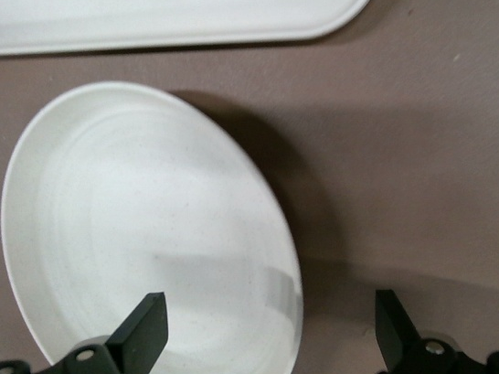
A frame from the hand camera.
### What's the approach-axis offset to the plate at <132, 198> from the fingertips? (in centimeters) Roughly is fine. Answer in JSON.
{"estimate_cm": 5}

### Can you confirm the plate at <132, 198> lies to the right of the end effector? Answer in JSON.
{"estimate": false}

